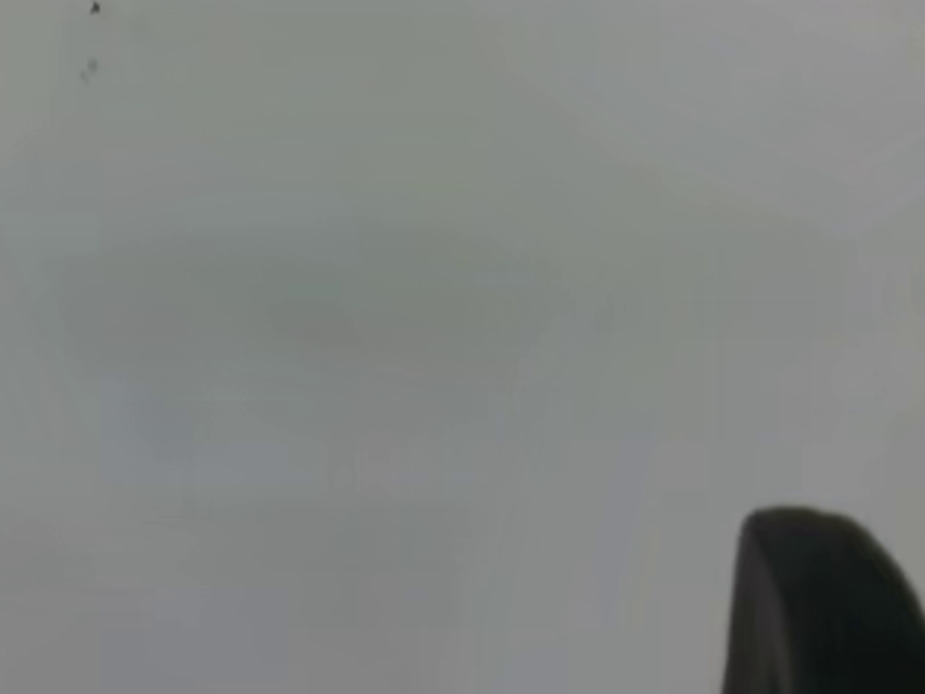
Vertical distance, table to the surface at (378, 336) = 0 mm
